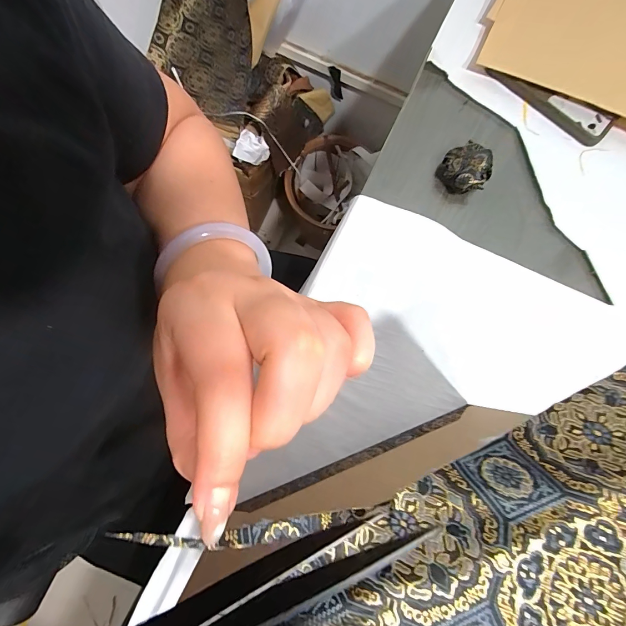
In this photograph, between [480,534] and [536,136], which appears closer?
[480,534]

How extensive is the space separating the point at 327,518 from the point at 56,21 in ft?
0.85

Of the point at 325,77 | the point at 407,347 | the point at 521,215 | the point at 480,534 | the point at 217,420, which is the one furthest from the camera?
the point at 325,77

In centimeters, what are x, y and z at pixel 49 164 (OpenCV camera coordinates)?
(-12.7, -7.2, 16.4)

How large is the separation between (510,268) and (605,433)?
26.1cm

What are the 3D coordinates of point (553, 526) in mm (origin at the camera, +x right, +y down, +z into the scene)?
(92, 81, 130)

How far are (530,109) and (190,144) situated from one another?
38.9cm

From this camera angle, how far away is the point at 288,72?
2.522ft

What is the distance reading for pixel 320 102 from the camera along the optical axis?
840mm

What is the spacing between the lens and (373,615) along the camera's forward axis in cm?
12.1

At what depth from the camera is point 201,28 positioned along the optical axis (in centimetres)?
72.8

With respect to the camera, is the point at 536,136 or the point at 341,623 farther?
the point at 536,136

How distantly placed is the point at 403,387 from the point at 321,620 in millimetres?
237

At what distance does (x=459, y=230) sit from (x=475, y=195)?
0.179 feet

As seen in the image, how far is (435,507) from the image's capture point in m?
0.14

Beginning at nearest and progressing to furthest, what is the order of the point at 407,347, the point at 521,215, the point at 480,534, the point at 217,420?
the point at 217,420
the point at 480,534
the point at 407,347
the point at 521,215

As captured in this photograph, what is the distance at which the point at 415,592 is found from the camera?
0.12 m

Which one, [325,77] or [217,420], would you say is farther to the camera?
[325,77]

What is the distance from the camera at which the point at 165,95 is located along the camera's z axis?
280mm

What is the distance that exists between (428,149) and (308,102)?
21.00 inches

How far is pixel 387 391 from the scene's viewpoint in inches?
13.23

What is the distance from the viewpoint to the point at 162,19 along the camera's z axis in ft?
2.30

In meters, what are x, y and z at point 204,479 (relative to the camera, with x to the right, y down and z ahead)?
(-0.035, 0.053, 0.108)
